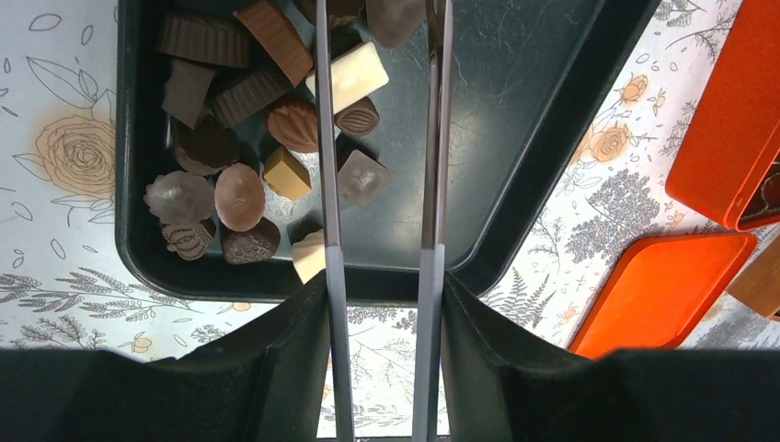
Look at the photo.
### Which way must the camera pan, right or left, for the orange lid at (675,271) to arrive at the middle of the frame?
right

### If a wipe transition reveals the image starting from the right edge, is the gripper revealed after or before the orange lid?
after

